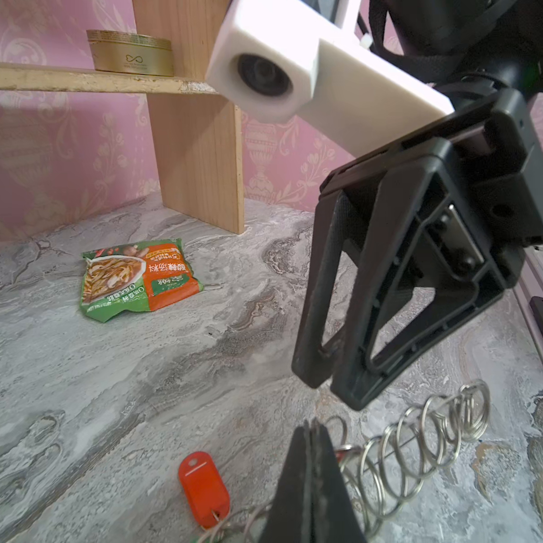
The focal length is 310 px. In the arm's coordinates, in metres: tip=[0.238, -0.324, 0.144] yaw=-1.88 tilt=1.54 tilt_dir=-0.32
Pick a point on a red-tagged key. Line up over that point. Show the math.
Red-tagged key: pixel (202, 483)
Spot straight below the gripper: below the image
Gap right in the image ≈ -0.058 m
Gap up in the image ≈ 0.054 m
Image right, in the arm's axes = (cos(yaw), sin(yaw)) = (cos(-1.88), sin(-1.88)) = (-0.304, -0.953)
Image up, in the arm's axes = (-sin(yaw), cos(yaw)) = (0.953, -0.304)
Move = gap right * image right + gap up * image up = -0.058 * (-0.304, -0.953) + 0.054 * (0.953, -0.304) = (0.069, 0.039) m
Target = tip + move = (0.238, -0.324) + (0.069, 0.039) = (0.307, -0.285) m
Length of the move = sqrt(0.069^2 + 0.039^2) = 0.079 m
Already lined up (within 0.02 m)? 0.079 >= 0.02, so no
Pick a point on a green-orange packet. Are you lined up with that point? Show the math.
Green-orange packet: pixel (139, 276)
Spot straight below the gripper: below the image
Gap right in the image ≈ -0.195 m
Gap up in the image ≈ 0.264 m
Image right, in the arm's axes = (cos(yaw), sin(yaw)) = (cos(-1.88), sin(-1.88)) = (-0.304, -0.953)
Image up, in the arm's axes = (-sin(yaw), cos(yaw)) = (0.953, -0.304)
Move = gap right * image right + gap up * image up = -0.195 * (-0.304, -0.953) + 0.264 * (0.953, -0.304) = (0.311, 0.106) m
Target = tip + move = (0.238, -0.324) + (0.311, 0.106) = (0.549, -0.218) m
Length of the move = sqrt(0.311^2 + 0.106^2) = 0.329 m
Lined up (within 0.02 m)? 0.329 >= 0.02, so no
